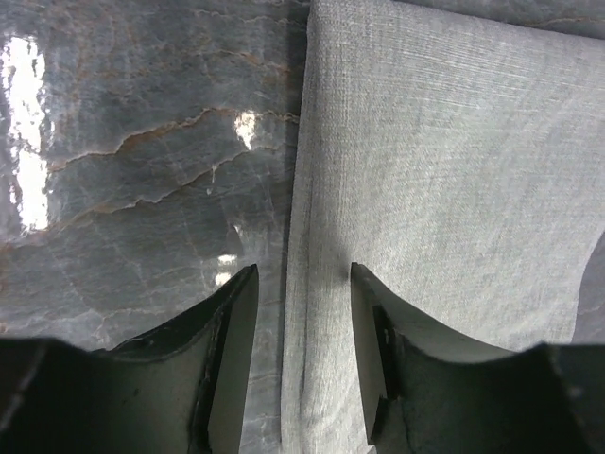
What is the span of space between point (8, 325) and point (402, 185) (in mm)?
166

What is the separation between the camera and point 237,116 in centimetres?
13.4

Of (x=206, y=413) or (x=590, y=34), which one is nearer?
(x=206, y=413)

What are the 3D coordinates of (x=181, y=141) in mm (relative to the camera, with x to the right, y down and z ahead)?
(-45, -31, 130)

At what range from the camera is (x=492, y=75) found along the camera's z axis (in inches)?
6.51

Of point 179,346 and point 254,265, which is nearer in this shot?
point 179,346

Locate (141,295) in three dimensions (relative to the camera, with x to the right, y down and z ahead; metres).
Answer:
(-0.067, 0.027, 0.149)

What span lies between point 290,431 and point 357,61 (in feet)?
0.683

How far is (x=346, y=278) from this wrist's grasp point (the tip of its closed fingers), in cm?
3.4

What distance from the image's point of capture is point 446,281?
0.221 meters

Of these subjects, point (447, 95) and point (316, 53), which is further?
point (447, 95)

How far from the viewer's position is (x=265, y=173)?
0.148 m

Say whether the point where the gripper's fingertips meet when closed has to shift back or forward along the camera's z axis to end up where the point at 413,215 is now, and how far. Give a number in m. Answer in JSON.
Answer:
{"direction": "forward", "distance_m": 0.035}

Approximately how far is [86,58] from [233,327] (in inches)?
3.55

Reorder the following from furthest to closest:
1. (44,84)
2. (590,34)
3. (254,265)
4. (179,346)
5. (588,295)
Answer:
1. (588,295)
2. (590,34)
3. (254,265)
4. (44,84)
5. (179,346)

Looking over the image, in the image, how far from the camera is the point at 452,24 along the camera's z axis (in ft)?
0.479

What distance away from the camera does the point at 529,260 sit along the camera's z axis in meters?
0.249

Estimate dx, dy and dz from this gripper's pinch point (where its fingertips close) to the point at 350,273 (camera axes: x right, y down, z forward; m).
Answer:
(0.021, 0.002, 0.021)

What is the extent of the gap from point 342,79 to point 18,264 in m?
0.130

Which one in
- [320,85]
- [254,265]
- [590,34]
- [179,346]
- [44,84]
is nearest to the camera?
[179,346]

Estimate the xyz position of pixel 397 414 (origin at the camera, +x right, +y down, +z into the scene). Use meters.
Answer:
(0.018, 0.038, 0.076)

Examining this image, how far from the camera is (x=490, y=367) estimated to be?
0.042m

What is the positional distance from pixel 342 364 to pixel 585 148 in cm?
19.3

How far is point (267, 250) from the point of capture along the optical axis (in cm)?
16.4

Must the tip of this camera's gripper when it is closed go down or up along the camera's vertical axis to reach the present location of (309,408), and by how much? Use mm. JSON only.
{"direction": "down", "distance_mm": 83}

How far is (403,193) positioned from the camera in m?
0.173
